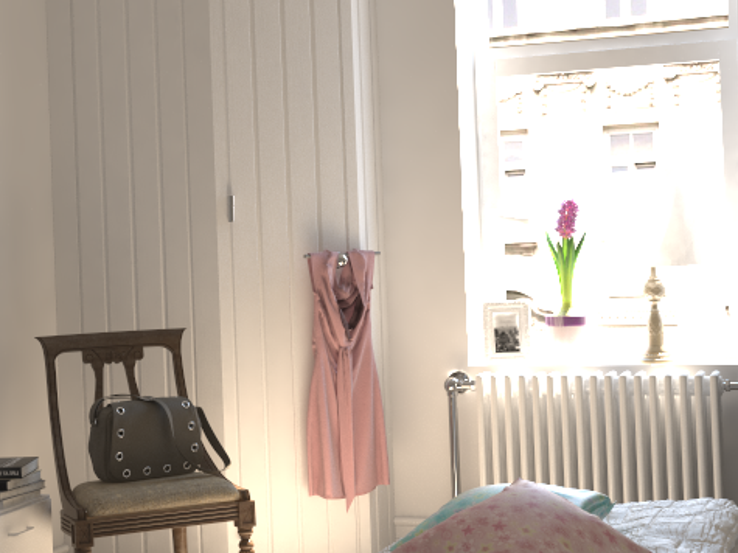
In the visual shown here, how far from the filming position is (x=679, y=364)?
465 cm

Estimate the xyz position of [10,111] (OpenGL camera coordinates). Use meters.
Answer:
(-1.16, 0.54, -4.37)

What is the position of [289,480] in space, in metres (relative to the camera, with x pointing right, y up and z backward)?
(-0.26, -0.67, -4.54)

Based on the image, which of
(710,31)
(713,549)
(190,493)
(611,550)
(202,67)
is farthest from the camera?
(710,31)

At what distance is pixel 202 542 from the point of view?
4471 millimetres

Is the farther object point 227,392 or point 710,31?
point 710,31

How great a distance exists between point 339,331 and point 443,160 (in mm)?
759

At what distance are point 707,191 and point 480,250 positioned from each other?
83 cm

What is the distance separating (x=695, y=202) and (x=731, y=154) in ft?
0.67

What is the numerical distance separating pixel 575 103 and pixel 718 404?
1209 mm

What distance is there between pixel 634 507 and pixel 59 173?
7.91 feet

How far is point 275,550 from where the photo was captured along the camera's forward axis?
4.52m

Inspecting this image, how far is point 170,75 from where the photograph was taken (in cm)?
446

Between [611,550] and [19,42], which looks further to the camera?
[19,42]

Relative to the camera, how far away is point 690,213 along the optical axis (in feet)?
15.2

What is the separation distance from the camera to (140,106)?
177 inches

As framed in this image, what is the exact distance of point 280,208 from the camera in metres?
4.52

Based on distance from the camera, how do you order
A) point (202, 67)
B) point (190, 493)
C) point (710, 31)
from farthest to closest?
point (710, 31), point (202, 67), point (190, 493)

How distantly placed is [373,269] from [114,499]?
52.6 inches

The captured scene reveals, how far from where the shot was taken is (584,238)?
16.3ft

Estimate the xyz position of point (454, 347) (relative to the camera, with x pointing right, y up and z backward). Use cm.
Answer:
(30, -25, -486)

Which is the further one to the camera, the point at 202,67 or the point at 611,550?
the point at 202,67

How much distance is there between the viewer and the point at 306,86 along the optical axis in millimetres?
4560
